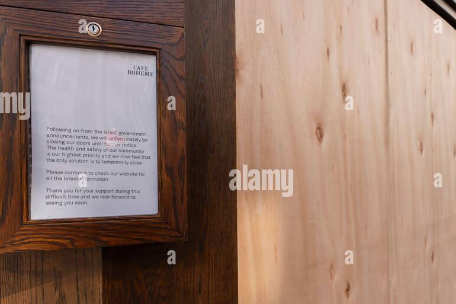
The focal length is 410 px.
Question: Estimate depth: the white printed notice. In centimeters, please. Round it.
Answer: 76

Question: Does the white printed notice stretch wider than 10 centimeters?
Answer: Yes

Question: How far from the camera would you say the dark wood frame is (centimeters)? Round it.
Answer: 72

